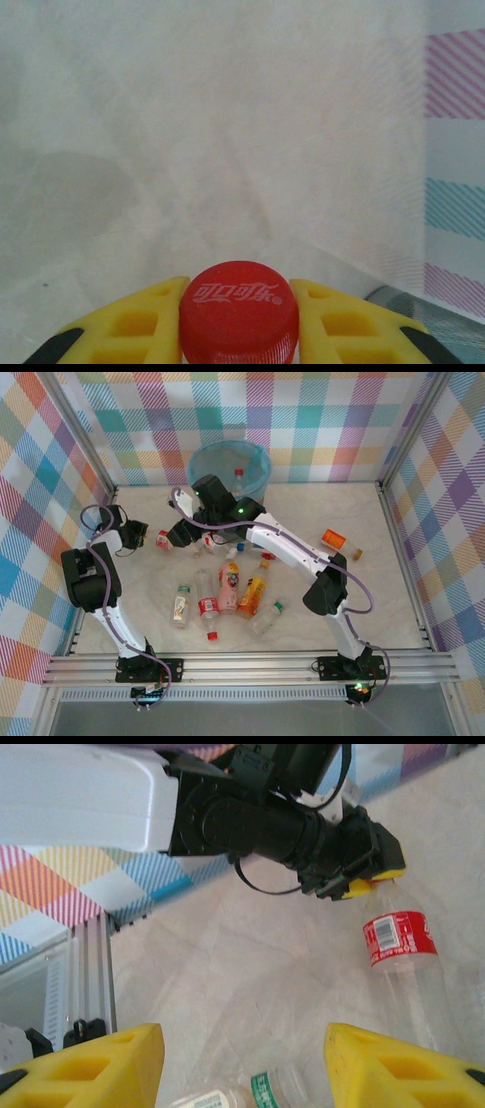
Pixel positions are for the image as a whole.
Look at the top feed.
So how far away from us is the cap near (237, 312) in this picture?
Maybe 0.07 metres.
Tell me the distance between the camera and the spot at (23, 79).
Around 0.08 metres.
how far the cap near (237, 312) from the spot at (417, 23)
About 0.28 metres apart.
